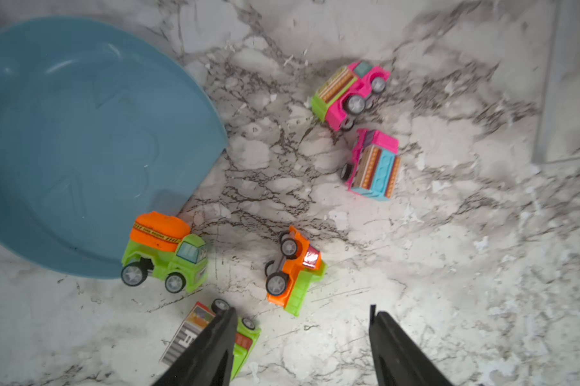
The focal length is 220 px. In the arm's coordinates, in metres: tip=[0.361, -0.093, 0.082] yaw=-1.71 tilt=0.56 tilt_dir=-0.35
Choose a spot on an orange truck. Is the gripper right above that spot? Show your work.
Orange truck: pixel (293, 271)
Where the gripper would land: (292, 286)
Gap right in the picture ≈ 0.001 m
Gap up in the picture ≈ 0.008 m
Picture right, in the arm's axes = (cos(yaw), sin(yaw)) = (cos(-1.71), sin(-1.71)) = (-0.139, -0.990)
Picture up, in the arm's axes = (-sin(yaw), cos(yaw)) = (0.990, -0.139)
Move = gap right × picture right + gap up × picture up = 0.001 × (-0.139, -0.990) + 0.008 × (0.990, -0.139) = (0.008, -0.002) m
New position = tip + move = (0.361, -0.093) + (0.008, -0.002) = (0.369, -0.095) m
Distance to move = √(0.008² + (-0.002)²) = 0.008 m
Lined up (within 0.02 m)? 0.008 < 0.02, so yes
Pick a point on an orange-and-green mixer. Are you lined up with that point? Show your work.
Orange-and-green mixer: pixel (164, 252)
Where the gripper would land: (292, 286)
Gap right in the picture ≈ -0.080 m
Gap up in the picture ≈ 0.021 m
Picture right, in the arm's axes = (cos(yaw), sin(yaw)) = (cos(-1.71), sin(-1.71)) = (-0.139, -0.990)
Picture up, in the arm's axes = (-sin(yaw), cos(yaw)) = (0.990, -0.139)
Move = gap right × picture right + gap up × picture up = -0.080 × (-0.139, -0.990) + 0.021 × (0.990, -0.139) = (0.032, 0.076) m
New position = tip + move = (0.361, -0.093) + (0.032, 0.076) = (0.393, -0.017) m
Distance to move = √(0.032² + 0.076²) = 0.082 m
Lined up (within 0.02 m)? 0.082 ≥ 0.02, so no
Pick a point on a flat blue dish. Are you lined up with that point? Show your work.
Flat blue dish: pixel (72, 143)
Where the gripper would land: (292, 286)
Gap right in the picture ≈ -0.147 m
Gap up in the picture ≈ 0.089 m
Picture right, in the arm's axes = (cos(yaw), sin(yaw)) = (cos(-1.71), sin(-1.71)) = (-0.139, -0.990)
Picture up, in the arm's axes = (-sin(yaw), cos(yaw)) = (0.990, -0.139)
Move = gap right × picture right + gap up × picture up = -0.147 × (-0.139, -0.990) + 0.089 × (0.990, -0.139) = (0.109, 0.133) m
New position = tip + move = (0.361, -0.093) + (0.109, 0.133) = (0.470, 0.040) m
Distance to move = √(0.109² + 0.133²) = 0.172 m
Lined up (within 0.02 m)? 0.172 ≥ 0.02, so no
